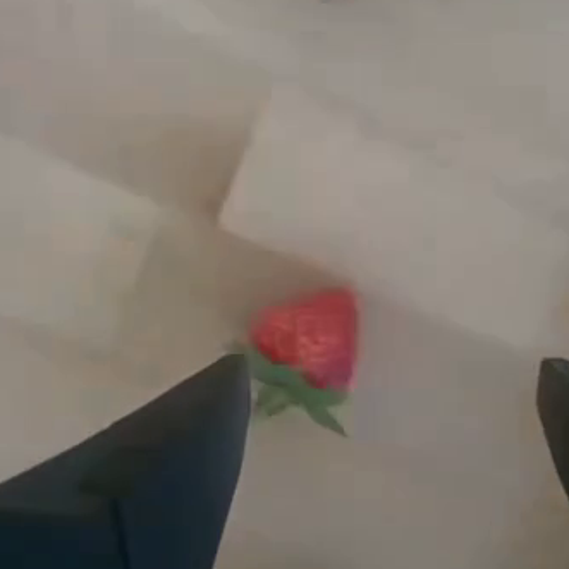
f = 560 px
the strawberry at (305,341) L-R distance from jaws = 24 mm left
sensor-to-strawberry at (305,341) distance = 141 mm
